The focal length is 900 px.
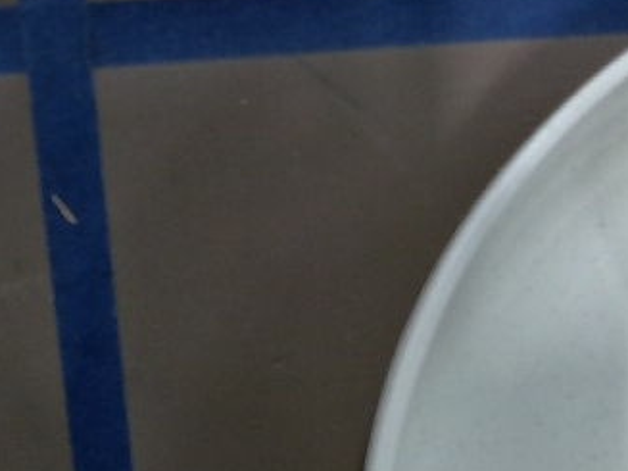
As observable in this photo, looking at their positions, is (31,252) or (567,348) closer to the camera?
(31,252)

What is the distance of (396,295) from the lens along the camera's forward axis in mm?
173

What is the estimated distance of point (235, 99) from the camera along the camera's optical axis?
155 mm

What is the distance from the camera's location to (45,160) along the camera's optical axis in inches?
5.85

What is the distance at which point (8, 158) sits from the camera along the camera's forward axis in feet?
0.481

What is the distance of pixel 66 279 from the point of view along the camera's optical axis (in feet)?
0.502

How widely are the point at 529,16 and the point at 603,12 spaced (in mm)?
16

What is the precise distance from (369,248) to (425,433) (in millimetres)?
37

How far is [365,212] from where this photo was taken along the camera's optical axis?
167mm

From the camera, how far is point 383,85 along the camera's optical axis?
163mm

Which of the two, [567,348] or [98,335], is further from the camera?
[567,348]

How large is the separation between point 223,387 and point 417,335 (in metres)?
0.037

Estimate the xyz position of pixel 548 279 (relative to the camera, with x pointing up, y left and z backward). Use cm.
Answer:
(-0.9, -4.5, -17.5)

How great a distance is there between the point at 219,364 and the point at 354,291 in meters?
0.029

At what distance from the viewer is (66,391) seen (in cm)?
15.6

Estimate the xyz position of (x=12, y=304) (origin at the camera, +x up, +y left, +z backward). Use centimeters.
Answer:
(-1.2, 5.1, -15.0)

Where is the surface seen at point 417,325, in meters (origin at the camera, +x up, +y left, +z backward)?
(-0.017, -0.019, -0.167)

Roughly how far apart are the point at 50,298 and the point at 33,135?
28 mm

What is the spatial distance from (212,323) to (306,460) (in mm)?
35

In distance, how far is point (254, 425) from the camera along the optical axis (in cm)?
16.8

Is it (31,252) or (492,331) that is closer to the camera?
(31,252)
